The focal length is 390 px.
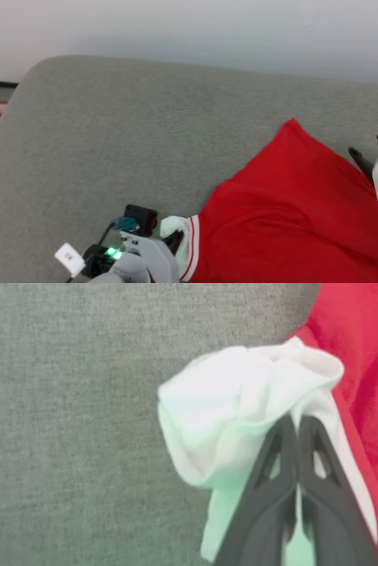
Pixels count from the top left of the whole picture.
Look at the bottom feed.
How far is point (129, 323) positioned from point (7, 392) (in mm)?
49

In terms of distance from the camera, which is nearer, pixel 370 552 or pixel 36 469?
pixel 370 552

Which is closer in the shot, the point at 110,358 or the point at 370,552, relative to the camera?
the point at 370,552

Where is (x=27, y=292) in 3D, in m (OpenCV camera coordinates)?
(-0.061, -0.051, 0.165)

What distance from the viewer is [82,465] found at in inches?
6.25

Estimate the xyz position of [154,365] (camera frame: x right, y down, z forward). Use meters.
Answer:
(-0.013, -0.023, 0.161)

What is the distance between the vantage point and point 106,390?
0.527 ft

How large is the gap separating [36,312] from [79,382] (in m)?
0.03

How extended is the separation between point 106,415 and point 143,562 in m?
0.06

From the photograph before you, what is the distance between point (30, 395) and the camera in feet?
0.53

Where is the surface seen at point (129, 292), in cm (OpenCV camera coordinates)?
(-2.4, -5.4, 16.4)

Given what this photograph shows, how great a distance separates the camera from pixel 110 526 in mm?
158

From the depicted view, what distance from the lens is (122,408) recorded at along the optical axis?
0.16m

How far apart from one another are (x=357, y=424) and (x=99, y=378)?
104 mm

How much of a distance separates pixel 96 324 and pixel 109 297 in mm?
12

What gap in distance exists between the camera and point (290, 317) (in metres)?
0.16

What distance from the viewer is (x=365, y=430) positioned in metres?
0.15

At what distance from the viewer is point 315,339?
154 millimetres

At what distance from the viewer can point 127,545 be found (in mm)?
157

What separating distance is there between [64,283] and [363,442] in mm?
136
